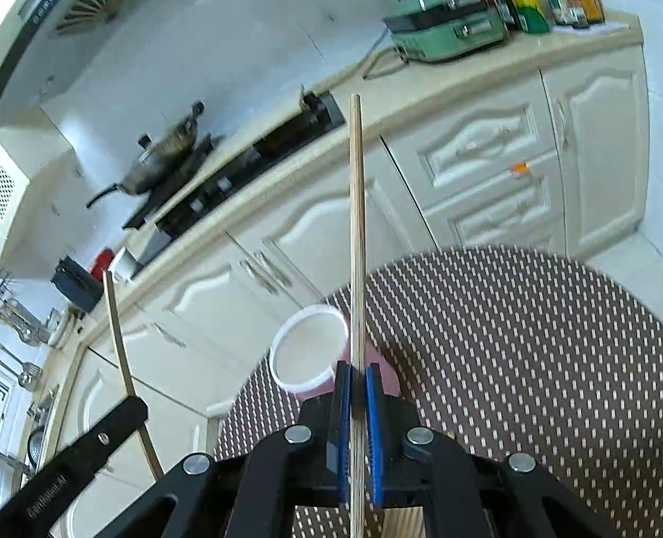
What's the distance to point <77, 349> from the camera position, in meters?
I'd say 0.897 meters.
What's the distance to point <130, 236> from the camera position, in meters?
I'd say 1.342 meters.
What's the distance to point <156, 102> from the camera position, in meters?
I'd say 0.975 meters.
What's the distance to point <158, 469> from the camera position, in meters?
I'd say 0.140 meters.
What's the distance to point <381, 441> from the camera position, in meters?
I'd say 0.074 meters.
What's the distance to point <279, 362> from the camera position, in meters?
I'd say 0.280 meters.
